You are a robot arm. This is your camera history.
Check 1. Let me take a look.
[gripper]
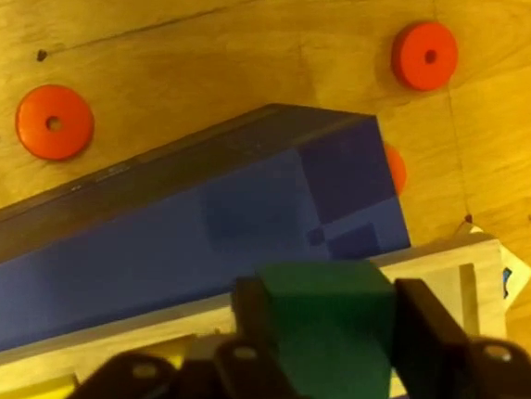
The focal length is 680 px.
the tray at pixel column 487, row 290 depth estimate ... 26.9 cm.
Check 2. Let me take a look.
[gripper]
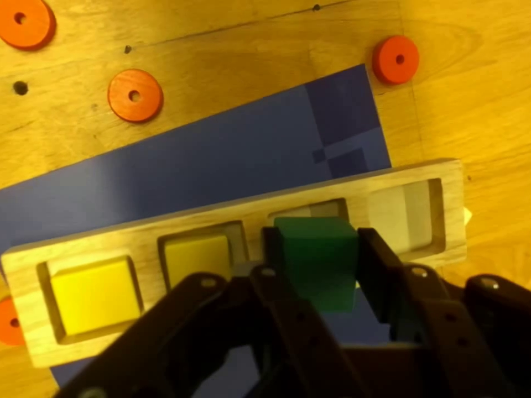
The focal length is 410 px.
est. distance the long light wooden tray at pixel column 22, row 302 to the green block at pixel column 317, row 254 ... 12.5 cm.
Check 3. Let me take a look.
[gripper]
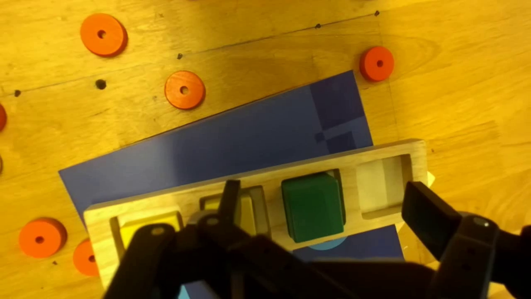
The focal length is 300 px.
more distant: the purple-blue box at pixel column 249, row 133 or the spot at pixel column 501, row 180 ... The spot at pixel column 501, row 180.
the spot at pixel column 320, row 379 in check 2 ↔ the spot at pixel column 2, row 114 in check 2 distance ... 28.7 cm.
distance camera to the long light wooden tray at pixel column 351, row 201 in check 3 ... 20.3 cm.
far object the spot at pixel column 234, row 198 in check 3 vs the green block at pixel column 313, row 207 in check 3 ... The green block at pixel column 313, row 207 in check 3.
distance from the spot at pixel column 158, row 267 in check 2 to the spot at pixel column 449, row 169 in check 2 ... 14.7 cm.
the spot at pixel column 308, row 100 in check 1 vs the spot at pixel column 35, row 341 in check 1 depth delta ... 14.5 cm.
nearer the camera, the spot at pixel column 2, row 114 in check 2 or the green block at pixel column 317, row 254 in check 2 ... The green block at pixel column 317, row 254 in check 2.
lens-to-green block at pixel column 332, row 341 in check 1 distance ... 16.3 cm.
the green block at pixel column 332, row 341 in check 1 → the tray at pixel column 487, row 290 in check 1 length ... 12.6 cm.
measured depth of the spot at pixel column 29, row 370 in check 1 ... 22.2 cm.
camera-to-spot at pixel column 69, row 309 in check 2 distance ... 17.2 cm.
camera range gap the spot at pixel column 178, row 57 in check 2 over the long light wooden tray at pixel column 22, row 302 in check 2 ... 12.6 cm.
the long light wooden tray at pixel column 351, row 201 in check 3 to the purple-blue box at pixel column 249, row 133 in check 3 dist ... 8.2 cm.
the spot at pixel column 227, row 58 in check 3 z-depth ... 30.2 cm.
